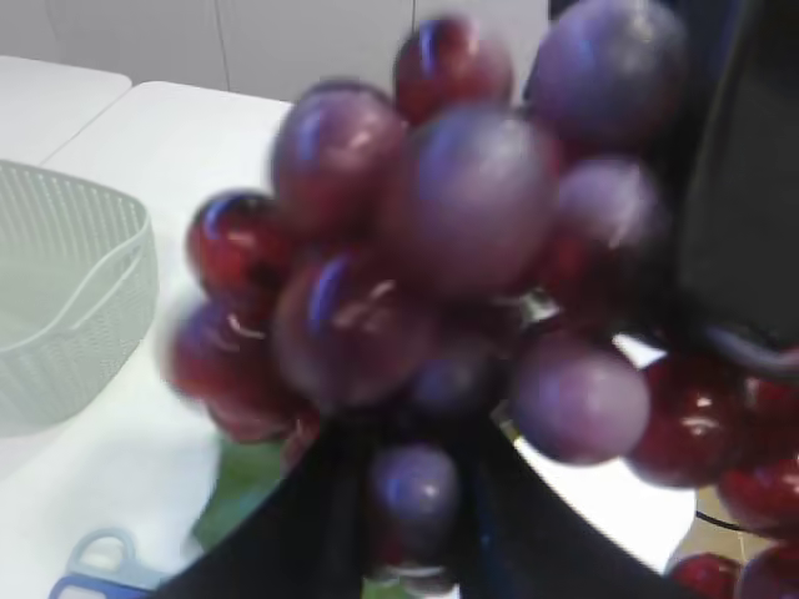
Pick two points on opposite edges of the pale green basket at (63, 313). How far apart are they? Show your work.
Real span ≈ 16.3 cm
Opposite edges: (79, 179), (79, 412)
Apparent span = 412 - 179 = 233 px
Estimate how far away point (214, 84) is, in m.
1.337
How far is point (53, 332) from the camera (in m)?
0.339
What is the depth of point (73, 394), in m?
0.386
